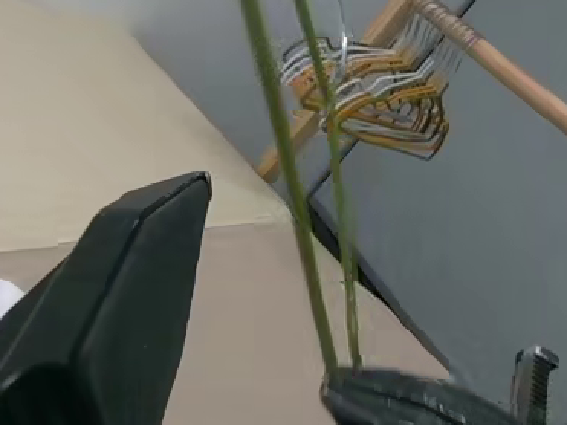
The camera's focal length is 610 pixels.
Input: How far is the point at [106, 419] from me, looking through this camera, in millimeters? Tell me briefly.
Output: The depth of the point at [106, 419] is 69 millimeters.
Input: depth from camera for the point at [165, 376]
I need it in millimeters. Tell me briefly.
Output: The z-distance from the camera to the point at [165, 376] is 87 millimeters.
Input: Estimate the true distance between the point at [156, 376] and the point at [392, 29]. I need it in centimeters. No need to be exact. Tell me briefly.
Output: Going straight from the point at [156, 376] to the point at [392, 29] covers 71 centimeters.
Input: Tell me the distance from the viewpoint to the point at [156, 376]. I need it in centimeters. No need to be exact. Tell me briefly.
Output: From where the picture was taken, the point at [156, 376] is about 8 centimeters away.
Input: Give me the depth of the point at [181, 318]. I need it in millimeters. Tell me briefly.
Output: The point at [181, 318] is at a depth of 95 millimeters.
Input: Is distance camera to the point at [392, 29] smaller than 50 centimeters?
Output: no
